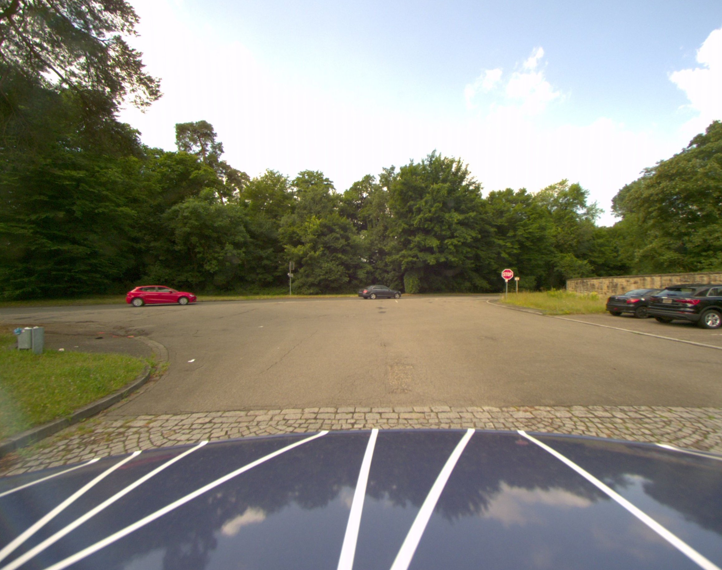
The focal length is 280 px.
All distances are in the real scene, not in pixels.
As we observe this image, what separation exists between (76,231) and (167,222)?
255 inches

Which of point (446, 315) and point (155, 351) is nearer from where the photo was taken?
point (155, 351)

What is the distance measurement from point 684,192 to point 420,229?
2720 centimetres

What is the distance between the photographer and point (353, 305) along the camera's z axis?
809 inches

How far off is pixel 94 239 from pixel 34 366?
2407 centimetres

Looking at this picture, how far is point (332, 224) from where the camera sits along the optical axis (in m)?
39.3

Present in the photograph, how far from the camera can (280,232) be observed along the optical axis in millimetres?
40381

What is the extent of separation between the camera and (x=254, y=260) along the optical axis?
145ft

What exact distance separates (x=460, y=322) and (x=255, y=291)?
32.4m

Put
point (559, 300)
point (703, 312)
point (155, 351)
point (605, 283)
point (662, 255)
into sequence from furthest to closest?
point (662, 255) → point (605, 283) → point (559, 300) → point (703, 312) → point (155, 351)

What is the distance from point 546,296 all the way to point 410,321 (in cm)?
1709

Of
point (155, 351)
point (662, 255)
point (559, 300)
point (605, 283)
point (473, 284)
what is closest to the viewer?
point (155, 351)

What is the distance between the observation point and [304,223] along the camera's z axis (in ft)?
139

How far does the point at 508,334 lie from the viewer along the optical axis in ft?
30.0

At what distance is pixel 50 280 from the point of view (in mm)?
28309

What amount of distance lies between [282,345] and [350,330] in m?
2.78

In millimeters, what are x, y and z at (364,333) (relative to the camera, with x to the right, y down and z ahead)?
(156, 1640, 9665)

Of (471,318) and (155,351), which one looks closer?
(155,351)

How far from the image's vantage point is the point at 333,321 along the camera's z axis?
1254cm

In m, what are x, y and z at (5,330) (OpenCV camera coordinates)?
(-12.15, 1.57, 10.44)

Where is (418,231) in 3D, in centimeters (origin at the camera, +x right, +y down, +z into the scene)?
(787, -719, 3767)

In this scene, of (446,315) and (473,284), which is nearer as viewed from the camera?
(446,315)

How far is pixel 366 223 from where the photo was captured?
58.5 m
